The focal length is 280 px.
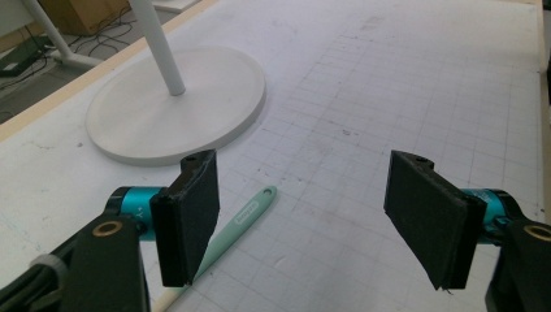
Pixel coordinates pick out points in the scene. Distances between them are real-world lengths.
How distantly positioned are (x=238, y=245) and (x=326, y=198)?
0.264 ft

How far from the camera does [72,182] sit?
0.267 metres

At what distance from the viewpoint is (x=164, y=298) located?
19.0 centimetres

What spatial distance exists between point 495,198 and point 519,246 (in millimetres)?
25

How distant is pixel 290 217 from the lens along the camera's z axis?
0.225m

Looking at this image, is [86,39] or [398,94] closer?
[398,94]

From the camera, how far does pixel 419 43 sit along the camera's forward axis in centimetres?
38.0

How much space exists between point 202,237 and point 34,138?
340mm

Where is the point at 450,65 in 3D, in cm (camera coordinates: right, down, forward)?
(21.6, -10.9, 34.2)

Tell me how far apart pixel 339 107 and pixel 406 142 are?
0.256ft

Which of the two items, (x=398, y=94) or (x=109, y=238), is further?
(x=398, y=94)

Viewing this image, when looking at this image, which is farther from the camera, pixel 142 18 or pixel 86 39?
pixel 86 39

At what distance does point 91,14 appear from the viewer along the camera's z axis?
1806mm

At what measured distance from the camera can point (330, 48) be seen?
38.7 centimetres

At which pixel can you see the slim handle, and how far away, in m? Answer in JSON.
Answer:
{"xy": [241, 219], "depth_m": 0.219}

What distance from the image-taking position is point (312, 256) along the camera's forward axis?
0.203 metres

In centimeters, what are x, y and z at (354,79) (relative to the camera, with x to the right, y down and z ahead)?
(9.6, -8.9, 33.7)

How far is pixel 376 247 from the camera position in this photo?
0.667 ft
